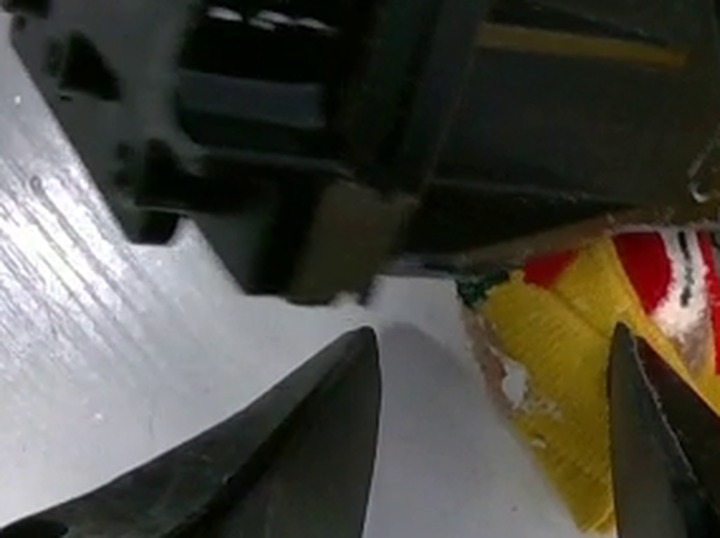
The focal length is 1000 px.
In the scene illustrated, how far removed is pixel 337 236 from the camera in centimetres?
7.0

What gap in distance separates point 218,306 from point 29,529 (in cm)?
7.7

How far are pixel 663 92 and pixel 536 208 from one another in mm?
22

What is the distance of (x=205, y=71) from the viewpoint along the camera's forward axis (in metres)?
0.063

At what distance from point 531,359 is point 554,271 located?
1.4 centimetres

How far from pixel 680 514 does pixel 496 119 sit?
0.040 m

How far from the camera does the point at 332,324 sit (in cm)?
15.8

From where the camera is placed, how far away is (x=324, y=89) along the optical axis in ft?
0.216

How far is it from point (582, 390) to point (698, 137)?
0.046m

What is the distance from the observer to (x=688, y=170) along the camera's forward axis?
0.407 feet

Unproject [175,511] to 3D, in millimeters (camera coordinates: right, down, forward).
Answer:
(-15, 20, 86)

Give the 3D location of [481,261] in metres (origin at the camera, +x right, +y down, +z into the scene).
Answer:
(0.013, -0.001, 0.102)

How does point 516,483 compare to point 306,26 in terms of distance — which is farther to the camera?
point 516,483

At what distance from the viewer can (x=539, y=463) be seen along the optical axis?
15.8 centimetres

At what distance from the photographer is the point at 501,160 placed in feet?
0.320

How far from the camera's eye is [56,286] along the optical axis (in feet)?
0.522

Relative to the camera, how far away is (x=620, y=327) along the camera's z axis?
0.472 feet

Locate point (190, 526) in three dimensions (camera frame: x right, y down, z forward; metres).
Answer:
(-0.013, 0.020, 0.082)

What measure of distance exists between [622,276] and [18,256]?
0.299 ft
